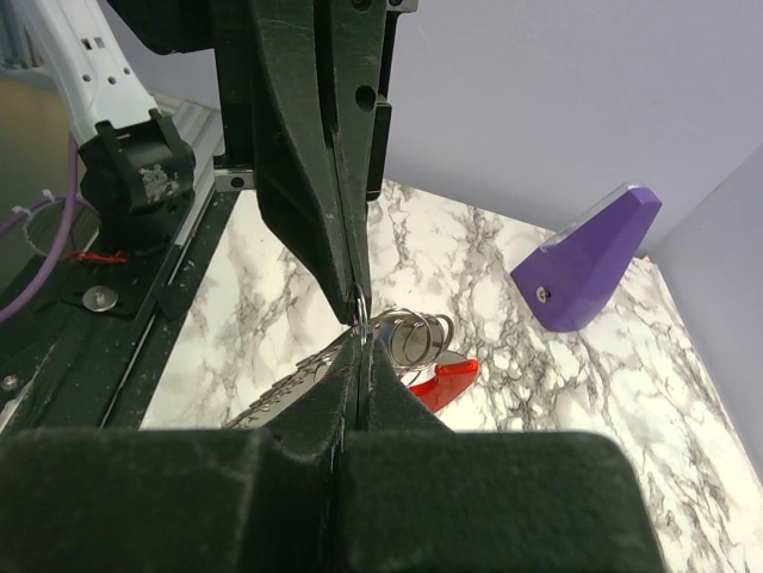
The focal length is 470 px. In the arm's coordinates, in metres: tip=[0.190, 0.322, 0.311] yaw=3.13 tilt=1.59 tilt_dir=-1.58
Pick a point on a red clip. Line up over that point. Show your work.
Red clip: pixel (451, 381)
Spot straight below the gripper: (246, 556)
Error right in the image ~ 0.054 m
Error up in the image ~ 0.023 m
Image right, in the arm's axes = (cos(yaw), sin(yaw)) = (cos(3.13), sin(3.13)) = (-1.000, 0.012)
Image up, in the arm's axes = (-sin(yaw), cos(yaw)) = (-0.012, -1.000)
Move = error right * image right + error up * image up = 0.054 * (-1.000, 0.012) + 0.023 * (-0.012, -1.000) = (-0.054, -0.022) m
Target = tip + move = (0.190, 0.322) + (-0.054, -0.022) = (0.136, 0.300) m
Length of the move = sqrt((-0.054)**2 + (-0.022)**2) = 0.058 m
Lined up already (within 0.02 m)? 0.058 >= 0.02, so no
